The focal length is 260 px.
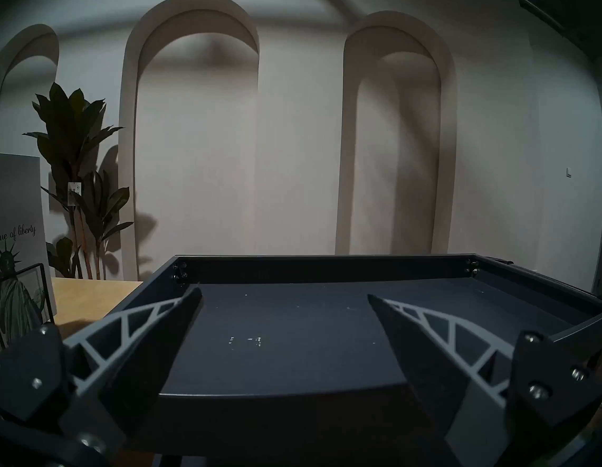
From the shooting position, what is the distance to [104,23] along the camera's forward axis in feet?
3.800

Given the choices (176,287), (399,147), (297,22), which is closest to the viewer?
(176,287)

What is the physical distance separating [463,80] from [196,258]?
200.0cm

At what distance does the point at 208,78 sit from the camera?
1492 millimetres

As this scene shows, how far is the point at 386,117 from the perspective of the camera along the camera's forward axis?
170.0cm

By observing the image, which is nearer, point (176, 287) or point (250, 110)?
point (176, 287)

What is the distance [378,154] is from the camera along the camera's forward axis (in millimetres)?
1731

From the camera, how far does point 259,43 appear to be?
1354mm

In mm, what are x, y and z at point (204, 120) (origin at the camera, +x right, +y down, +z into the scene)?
(-603, -713, 1531)

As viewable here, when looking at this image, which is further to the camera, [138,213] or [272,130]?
[138,213]

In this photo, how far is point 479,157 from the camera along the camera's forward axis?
1642 millimetres

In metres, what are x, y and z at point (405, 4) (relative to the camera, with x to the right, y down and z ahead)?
(0.698, -1.492, 1.416)

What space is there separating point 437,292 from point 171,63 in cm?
187.6

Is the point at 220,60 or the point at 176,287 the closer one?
the point at 176,287

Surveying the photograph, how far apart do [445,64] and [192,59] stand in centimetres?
170.7

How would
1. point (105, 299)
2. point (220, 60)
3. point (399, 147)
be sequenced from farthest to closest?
point (399, 147) → point (220, 60) → point (105, 299)

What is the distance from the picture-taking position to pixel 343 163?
170.4 cm

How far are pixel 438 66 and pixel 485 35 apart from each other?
1.517 ft

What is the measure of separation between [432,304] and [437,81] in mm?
1923

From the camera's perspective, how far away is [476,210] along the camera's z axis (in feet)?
5.551

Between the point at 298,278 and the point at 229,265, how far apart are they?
0.443 ft

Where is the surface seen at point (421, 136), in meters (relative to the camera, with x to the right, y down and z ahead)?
(0.859, -0.676, 1.755)

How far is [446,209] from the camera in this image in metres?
1.706
